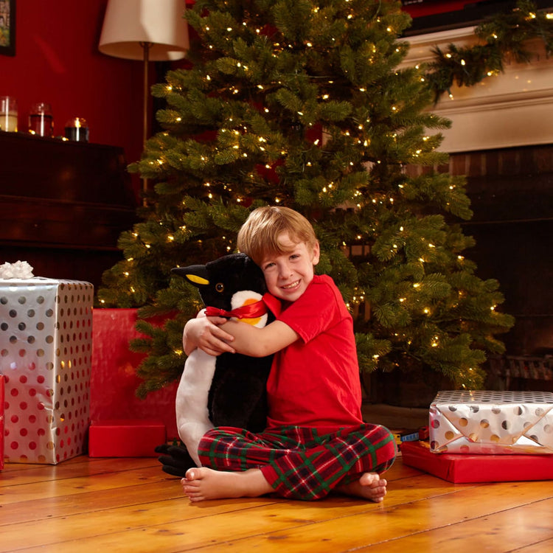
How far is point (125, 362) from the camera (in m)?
2.44
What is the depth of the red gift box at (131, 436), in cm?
225.8
